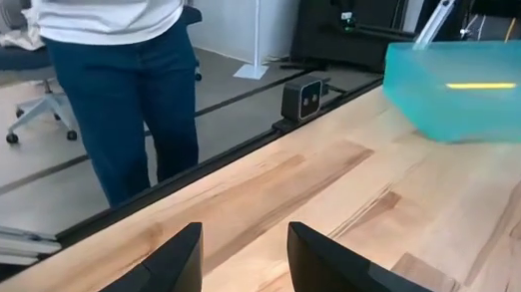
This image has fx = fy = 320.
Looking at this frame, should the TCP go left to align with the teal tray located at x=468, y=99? no
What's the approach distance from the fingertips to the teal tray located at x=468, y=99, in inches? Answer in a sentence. The along-axis distance from the fingertips to the teal tray located at x=468, y=99 works out to 9.9 inches.
